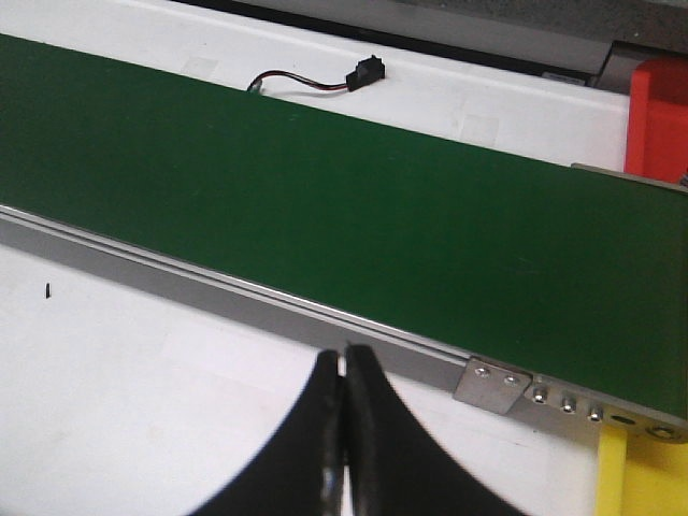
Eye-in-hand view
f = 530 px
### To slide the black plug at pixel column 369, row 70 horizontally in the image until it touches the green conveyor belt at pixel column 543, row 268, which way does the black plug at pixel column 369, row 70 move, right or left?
right

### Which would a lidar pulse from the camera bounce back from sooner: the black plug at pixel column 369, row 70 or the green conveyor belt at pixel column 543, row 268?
the green conveyor belt

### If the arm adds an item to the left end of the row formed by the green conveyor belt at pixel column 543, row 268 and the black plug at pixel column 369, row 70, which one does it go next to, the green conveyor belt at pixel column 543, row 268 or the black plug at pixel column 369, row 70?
the black plug

